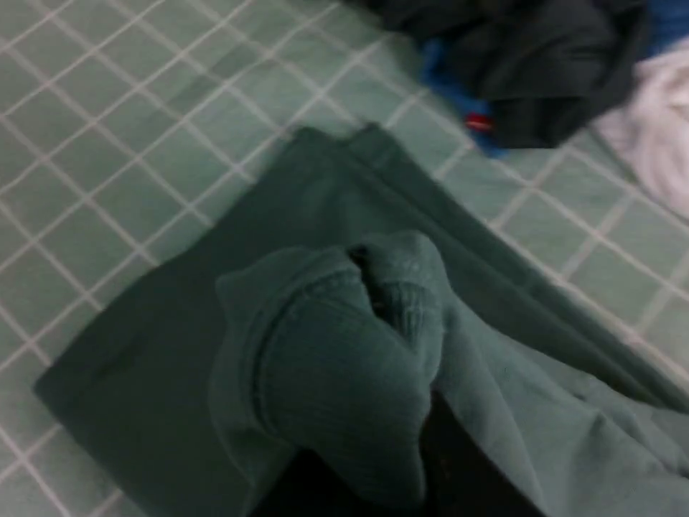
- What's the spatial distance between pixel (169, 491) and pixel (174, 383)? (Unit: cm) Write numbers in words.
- Six centimetres
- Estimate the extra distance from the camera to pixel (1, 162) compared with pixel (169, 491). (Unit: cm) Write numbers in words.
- Eleven centimetres
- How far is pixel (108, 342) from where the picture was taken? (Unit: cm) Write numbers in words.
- Thirty-eight centimetres
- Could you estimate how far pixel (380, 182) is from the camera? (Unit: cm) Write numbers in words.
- Forty-two centimetres
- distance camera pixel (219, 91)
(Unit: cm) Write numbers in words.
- Forty-six centimetres
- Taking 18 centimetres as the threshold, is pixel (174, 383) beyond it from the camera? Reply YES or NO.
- YES
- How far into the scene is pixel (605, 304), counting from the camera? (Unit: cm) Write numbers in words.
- Thirty-eight centimetres
